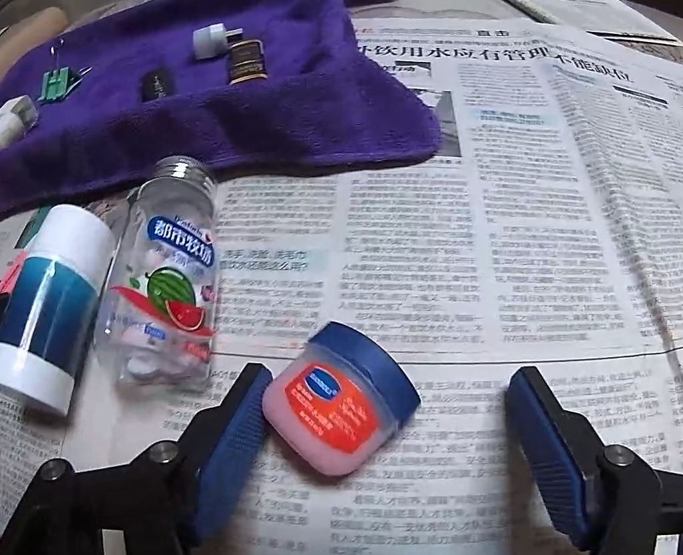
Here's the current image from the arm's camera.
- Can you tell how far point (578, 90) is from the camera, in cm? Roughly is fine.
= 20
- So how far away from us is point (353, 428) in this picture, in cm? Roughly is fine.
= 10
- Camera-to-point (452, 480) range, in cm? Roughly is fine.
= 11
